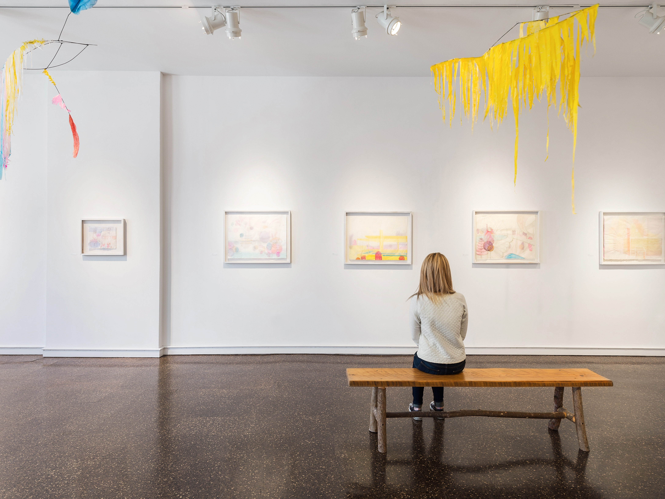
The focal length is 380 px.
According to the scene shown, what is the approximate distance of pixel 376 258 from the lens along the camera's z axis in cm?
555

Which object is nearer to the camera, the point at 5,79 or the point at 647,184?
the point at 5,79

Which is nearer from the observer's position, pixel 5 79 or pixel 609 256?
pixel 5 79

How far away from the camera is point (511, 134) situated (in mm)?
5541

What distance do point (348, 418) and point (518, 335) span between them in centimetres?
338

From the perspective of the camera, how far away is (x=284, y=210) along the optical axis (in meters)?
5.54

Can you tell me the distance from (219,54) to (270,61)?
654 millimetres

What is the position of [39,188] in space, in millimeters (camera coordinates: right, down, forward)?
(-4336, -907, 5584)

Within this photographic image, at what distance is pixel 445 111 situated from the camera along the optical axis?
550cm

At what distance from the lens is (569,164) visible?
5476 mm

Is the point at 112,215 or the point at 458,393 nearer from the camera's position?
the point at 458,393

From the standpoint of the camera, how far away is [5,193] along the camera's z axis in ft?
18.2

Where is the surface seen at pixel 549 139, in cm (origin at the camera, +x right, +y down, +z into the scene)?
(318, -161, 552)

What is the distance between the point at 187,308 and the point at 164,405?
6.71 ft

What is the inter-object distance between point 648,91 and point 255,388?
6.80 m

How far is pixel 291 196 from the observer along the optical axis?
18.3ft

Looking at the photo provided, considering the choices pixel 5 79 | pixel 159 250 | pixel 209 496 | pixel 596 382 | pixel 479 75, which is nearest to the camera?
pixel 209 496

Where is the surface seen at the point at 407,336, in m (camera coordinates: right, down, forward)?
(1.11, 1.27, 5.53)

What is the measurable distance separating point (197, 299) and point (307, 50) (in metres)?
3.77

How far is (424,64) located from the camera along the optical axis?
522 cm

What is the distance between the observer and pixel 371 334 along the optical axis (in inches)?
219

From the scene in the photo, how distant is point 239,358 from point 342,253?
6.88ft

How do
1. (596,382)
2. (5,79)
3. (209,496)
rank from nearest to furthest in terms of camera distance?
1. (209,496)
2. (596,382)
3. (5,79)
